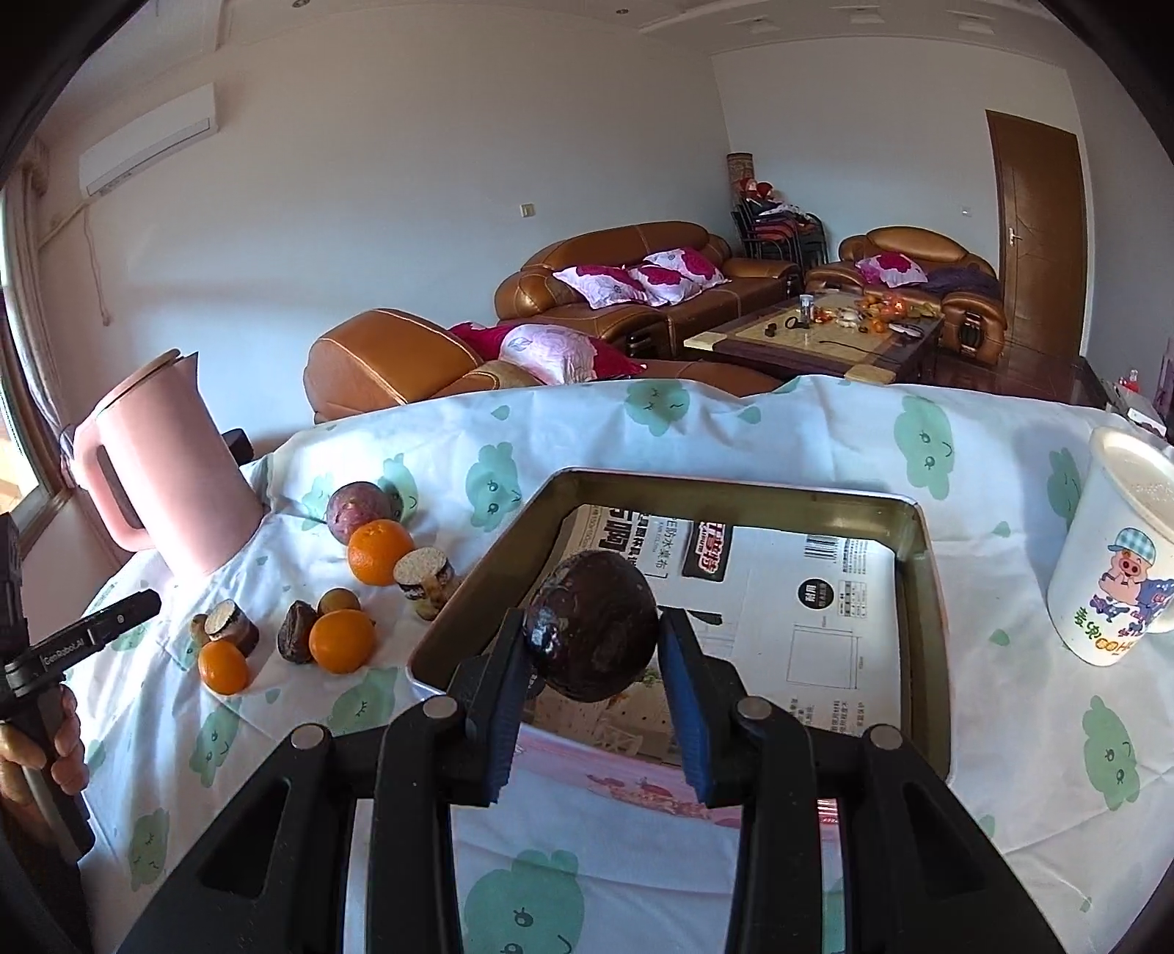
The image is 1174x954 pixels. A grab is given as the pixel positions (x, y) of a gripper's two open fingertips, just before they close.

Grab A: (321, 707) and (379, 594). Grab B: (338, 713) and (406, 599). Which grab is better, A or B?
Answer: A

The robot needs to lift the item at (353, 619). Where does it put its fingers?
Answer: [[324, 699], [376, 601]]

